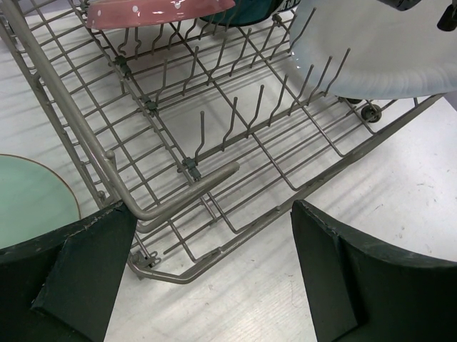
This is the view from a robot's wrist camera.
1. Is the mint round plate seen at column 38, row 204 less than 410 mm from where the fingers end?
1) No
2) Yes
2
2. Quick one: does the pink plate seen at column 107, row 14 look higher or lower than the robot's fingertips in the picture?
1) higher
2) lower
1
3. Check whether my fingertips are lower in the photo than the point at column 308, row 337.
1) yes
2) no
2
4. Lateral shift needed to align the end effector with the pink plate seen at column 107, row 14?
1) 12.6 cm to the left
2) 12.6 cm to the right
1
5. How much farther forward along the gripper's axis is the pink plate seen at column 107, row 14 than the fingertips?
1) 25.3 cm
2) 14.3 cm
1
